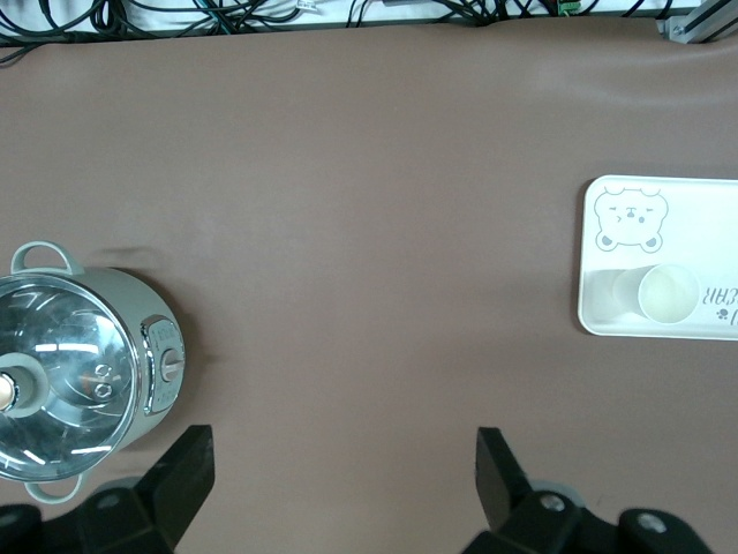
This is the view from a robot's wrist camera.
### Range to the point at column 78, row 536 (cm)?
10

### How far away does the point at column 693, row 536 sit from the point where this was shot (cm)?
9

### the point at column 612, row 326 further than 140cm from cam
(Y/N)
N

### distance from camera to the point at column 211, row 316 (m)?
0.64

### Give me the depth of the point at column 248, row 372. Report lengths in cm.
64

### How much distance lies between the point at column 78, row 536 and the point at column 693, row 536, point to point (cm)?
13

